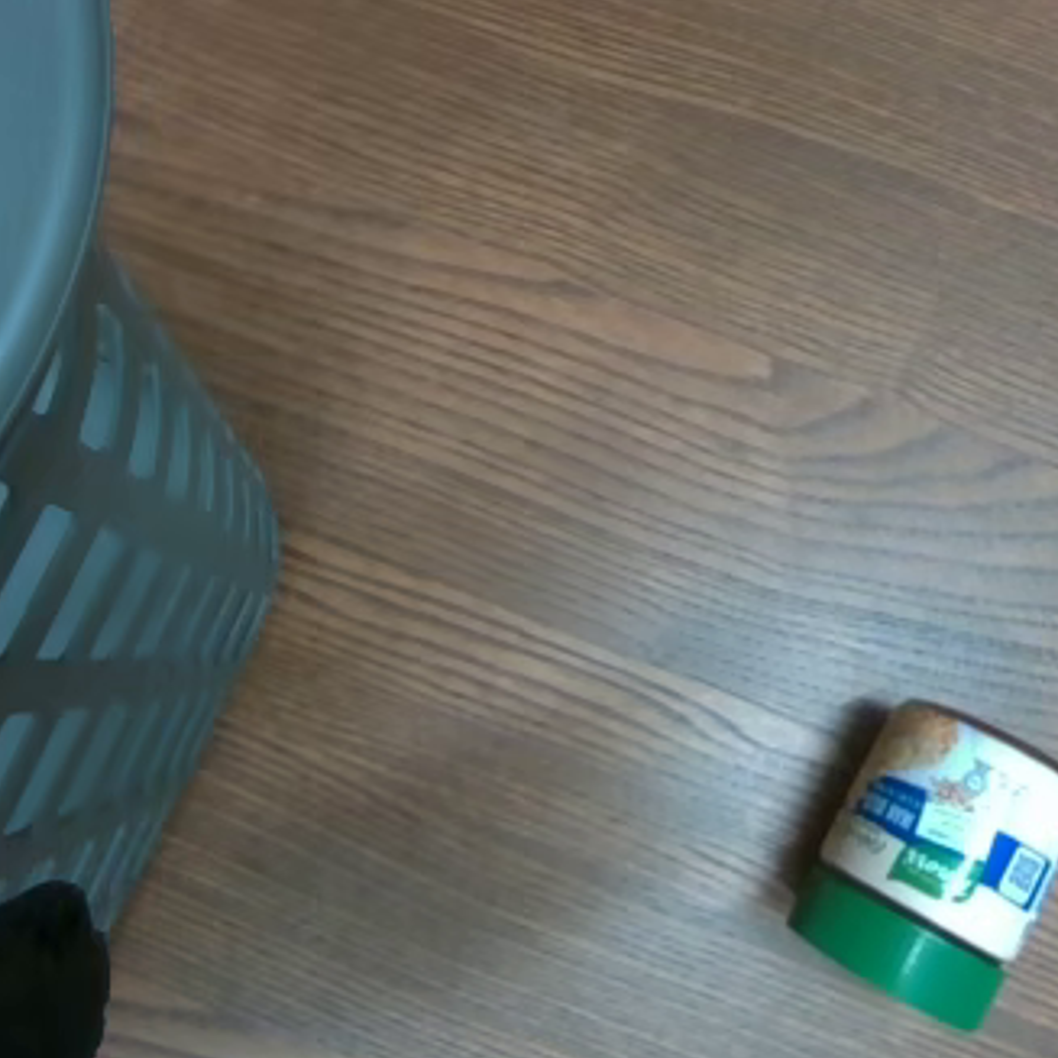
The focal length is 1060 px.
Reading the photo right to left like a line of Arabic text, do you come to the jar after or before the photo's centre?

before

Was the camera aimed too far right to have the jar centred?

no

